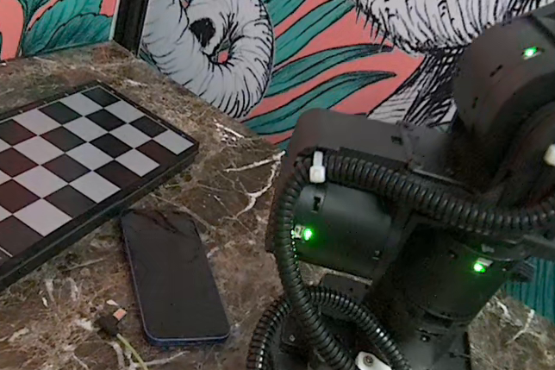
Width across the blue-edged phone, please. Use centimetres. 7.3 cm
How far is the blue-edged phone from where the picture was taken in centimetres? 49.8 cm
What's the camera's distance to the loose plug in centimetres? 43.7 cm
